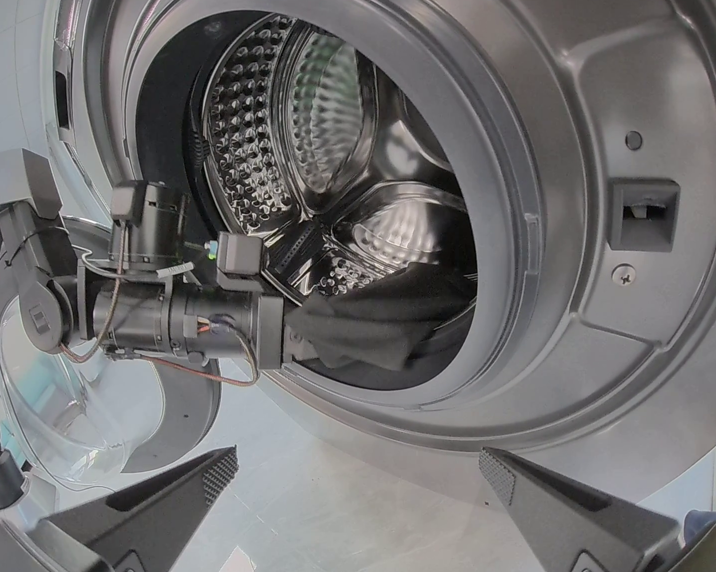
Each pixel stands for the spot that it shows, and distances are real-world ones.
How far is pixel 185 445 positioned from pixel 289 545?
29.0 centimetres

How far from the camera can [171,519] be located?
45 millimetres

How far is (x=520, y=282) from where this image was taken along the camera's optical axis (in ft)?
0.28

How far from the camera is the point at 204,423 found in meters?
0.34

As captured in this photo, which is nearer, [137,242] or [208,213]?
[137,242]

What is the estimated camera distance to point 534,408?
0.12m

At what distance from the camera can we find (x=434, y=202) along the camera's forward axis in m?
0.38

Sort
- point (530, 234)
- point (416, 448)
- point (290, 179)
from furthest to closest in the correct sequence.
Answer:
point (290, 179) → point (416, 448) → point (530, 234)

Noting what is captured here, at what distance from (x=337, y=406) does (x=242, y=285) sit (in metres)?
0.20

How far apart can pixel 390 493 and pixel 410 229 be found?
481mm

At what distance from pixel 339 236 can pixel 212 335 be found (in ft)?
1.30

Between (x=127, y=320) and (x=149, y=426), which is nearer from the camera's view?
(x=127, y=320)

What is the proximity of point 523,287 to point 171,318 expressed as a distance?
19.5 cm

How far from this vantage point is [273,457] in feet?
1.78

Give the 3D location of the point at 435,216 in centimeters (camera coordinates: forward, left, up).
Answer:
(39.8, -12.0, 11.1)

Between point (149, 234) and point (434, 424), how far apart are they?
0.870 feet

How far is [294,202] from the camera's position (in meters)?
0.51

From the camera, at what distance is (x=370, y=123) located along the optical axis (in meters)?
0.34

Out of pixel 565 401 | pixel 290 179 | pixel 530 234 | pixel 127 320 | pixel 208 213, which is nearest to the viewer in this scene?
pixel 530 234

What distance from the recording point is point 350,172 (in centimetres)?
42.2

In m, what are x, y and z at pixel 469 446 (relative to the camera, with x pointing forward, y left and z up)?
(0.184, -0.097, -0.134)

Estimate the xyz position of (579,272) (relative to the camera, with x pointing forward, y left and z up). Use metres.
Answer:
(0.072, -0.075, 0.007)

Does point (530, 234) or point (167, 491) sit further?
point (530, 234)
